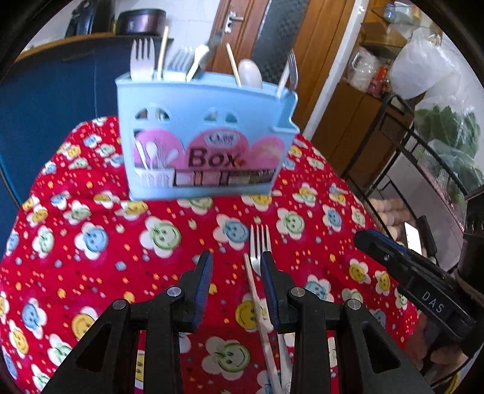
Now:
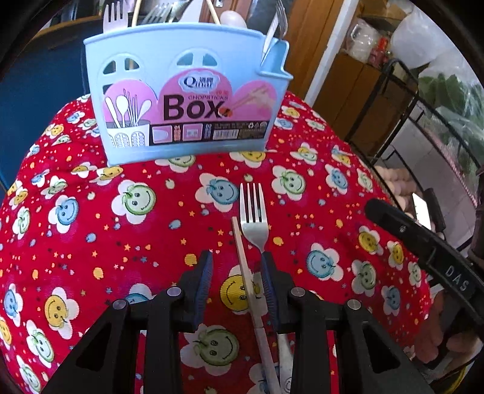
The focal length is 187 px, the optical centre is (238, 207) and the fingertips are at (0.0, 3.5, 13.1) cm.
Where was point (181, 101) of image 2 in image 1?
[204, 153]
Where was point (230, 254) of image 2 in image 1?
[243, 284]
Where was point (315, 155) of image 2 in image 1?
[314, 196]
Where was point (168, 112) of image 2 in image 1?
[192, 161]
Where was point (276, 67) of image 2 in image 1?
[285, 118]
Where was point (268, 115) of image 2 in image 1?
[276, 164]
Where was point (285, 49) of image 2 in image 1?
[294, 101]
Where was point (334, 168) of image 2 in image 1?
[330, 208]
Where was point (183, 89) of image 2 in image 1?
[208, 144]
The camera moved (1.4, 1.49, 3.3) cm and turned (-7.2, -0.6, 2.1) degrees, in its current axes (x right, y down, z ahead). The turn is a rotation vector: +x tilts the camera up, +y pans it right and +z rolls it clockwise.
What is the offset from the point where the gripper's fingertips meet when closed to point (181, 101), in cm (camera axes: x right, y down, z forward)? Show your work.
In image 1: (204, 153)
Lens distortion: too large to triangulate
Depth ~ 12.9 cm
Right of the camera ~ -4.6 cm
Down from the camera ~ -8.5 cm
From the fingertips = (right, down, depth) - fingertips = (-4.6, -8.5, 12.9) - (0.0, 3.5, 13.1) = (-4.6, -12.0, -0.2) cm
If I closed now, would that point be between the fingertips? no
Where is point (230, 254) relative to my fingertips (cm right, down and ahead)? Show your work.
In image 1: (243, 284)
Lens distortion: small
Without the rotation = (243, 284) rotated by (7.2, 0.6, -2.1) degrees = (247, 258)
Shift in x = 247 - 230 = 17 px
Pixels from centre = 247 - 238 = 9 px
Depth = (focal length * move right - pixels from centre * move ahead) / shift = (187 * 1.4 - 9 * 3.3) / 17 = (261.8 - 29.7) / 17 = 232.1 / 17 = 13.7 cm
Right of the camera = (x - centre x) * depth / focal length = (230 - 238) * 13.7 / 187 = -0.6 cm
Down from the camera = (y - centre y) * depth / focal length = (254 - 207) * 13.7 / 187 = 3.4 cm
From the fingertips = (right, down, depth) - fingertips = (-0.6, 3.4, 13.7) - (0.0, 3.5, 13.1) = (-0.6, -0.1, 0.6) cm
If I closed now, would that point be between the fingertips? maybe
